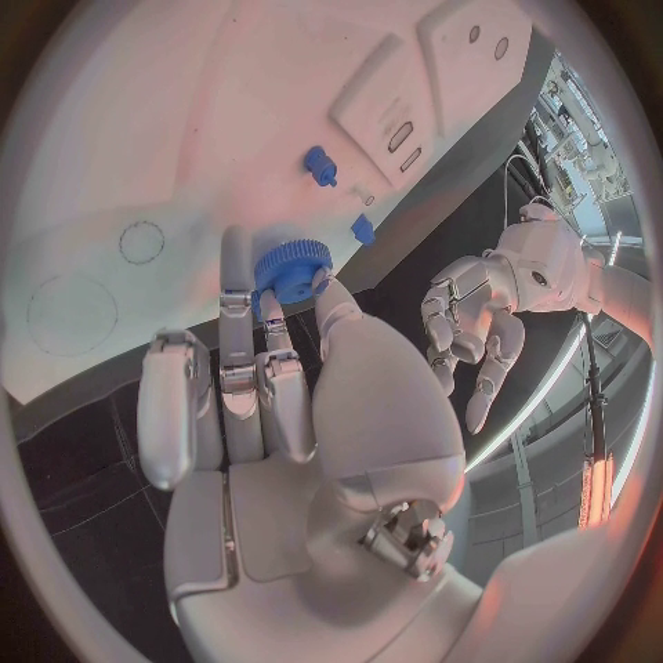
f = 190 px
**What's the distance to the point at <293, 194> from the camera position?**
I'd estimate 4.2 in.

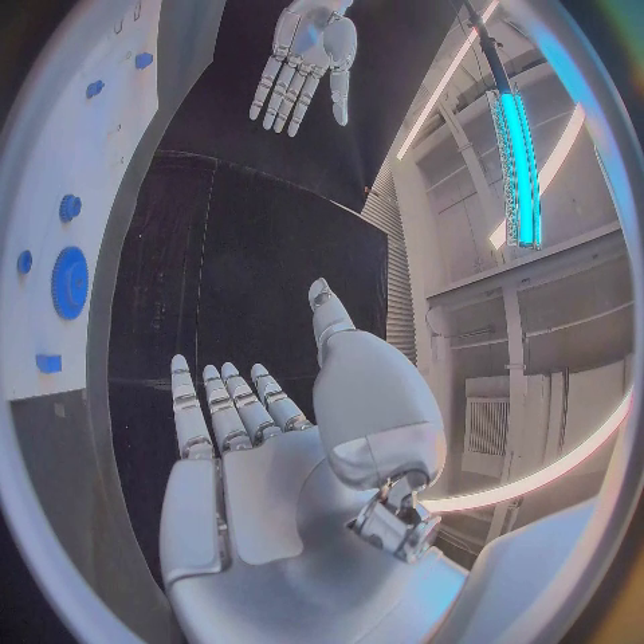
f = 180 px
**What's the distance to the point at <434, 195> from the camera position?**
I'd estimate 84.6 in.

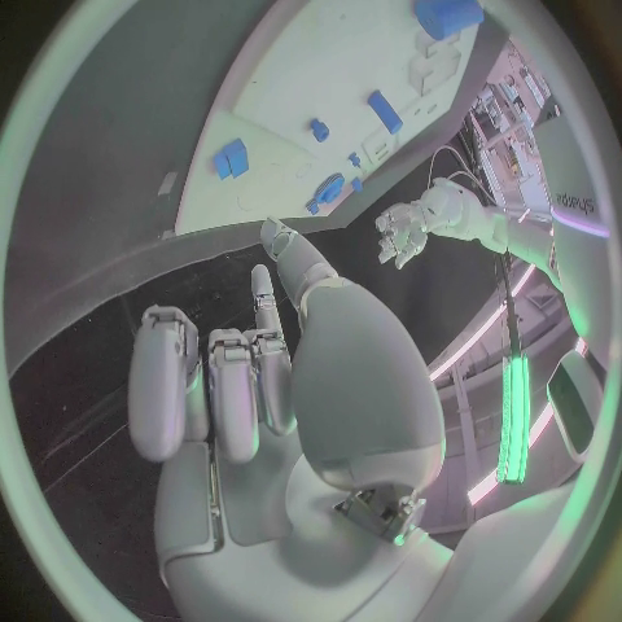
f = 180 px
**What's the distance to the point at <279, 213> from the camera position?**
I'd estimate 10.7 in.

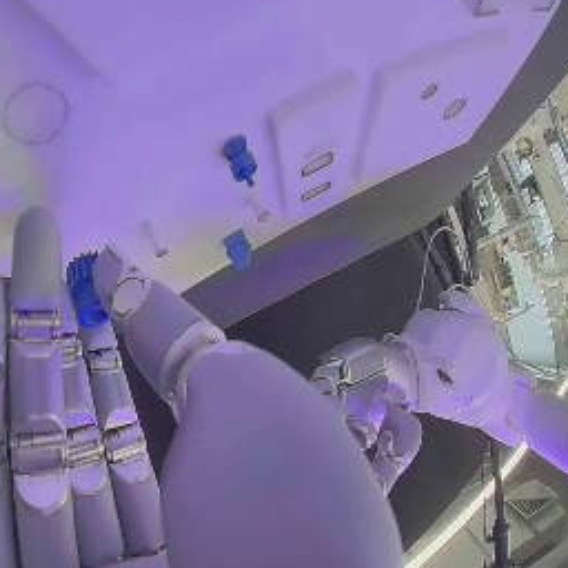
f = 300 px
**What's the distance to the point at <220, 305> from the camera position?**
I'd estimate 18.5 in.

